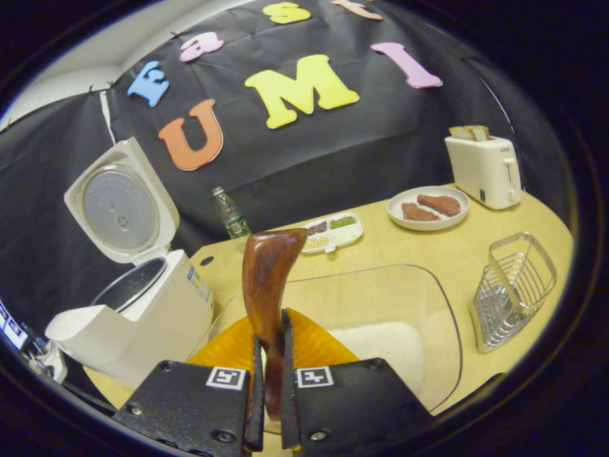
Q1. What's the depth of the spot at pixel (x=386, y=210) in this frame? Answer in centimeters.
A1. Close to 51.1 cm.

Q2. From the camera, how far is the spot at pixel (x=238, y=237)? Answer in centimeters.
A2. 53.8 cm.

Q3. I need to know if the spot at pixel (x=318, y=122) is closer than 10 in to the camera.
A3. no

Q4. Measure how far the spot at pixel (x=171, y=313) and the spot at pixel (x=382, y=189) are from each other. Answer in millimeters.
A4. They're about 691 mm apart.

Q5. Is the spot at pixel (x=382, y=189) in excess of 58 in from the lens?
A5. no

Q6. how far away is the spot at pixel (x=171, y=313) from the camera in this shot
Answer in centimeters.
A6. Close to 17.9 cm.

